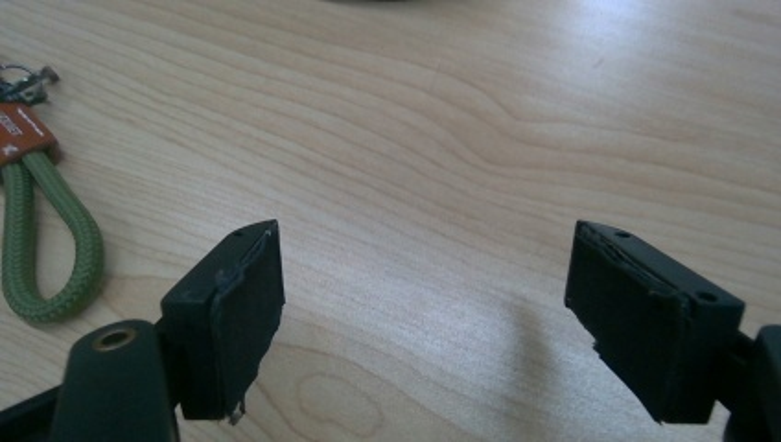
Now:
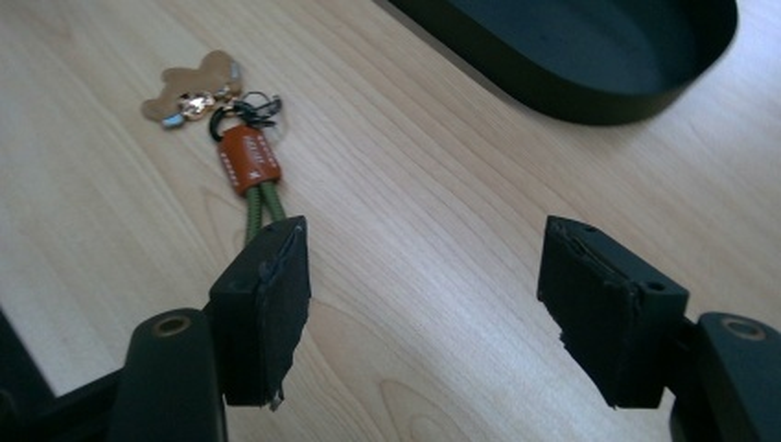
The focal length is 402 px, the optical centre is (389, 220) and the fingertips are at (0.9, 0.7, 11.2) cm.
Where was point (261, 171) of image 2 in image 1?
[19, 143]
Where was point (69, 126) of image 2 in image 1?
out of view
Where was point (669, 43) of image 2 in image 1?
out of view
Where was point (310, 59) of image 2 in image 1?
[89, 26]
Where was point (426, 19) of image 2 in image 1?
out of view
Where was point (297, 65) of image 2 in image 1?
[73, 35]
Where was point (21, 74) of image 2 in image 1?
out of view
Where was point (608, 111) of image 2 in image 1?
out of view
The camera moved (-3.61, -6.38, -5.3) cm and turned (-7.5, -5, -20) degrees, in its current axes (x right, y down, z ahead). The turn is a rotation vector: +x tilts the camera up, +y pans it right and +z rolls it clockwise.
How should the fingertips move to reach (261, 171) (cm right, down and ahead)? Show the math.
In image 1: (19, 143)
Lens distortion: small
With the camera's turn undone = (19, 143) rotated by (7.5, 5, 20) degrees = (117, -21)
Disparity in y = -21 - 171 = -192 px
Pixels from centre = -21 - 220 = -241 px
Depth = (focal length × move down - pixels from centre × move ahead) / disparity = (402 × (-6.38) - (-241) × (-5.3)) / (-192) = (-2564.76 - 1277.3) / (-192) = -3842.06 / (-192) = 20.0 cm
Right of the camera = (x - centre x) × depth / focal length = (261 - 389) × 20.0 / 402 = -6.4 cm
Down from the camera = (y - centre y) × depth / focal length = (171 - 220) × 20.0 / 402 = -2.4 cm
Offset = (right, down, depth) - fingertips = (-6.4, -2.4, 20.0) - (0.9, 0.7, 11.2) = (-7.3, -3.1, 8.8) cm
Between the fingers? no
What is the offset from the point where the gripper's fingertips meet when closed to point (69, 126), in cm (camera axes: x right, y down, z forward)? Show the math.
In image 1: out of view, so can't triangulate
Estimated depth ≈ 21.6 cm
Right of the camera ≈ -17.4 cm
Down from the camera ≈ -5.1 cm
Offset = (right, down, depth) - fingertips = (-17.4, -5.1, 21.6) - (0.9, 0.7, 11.2) = (-18.3, -5.8, 10.4) cm
Between the fingers? no
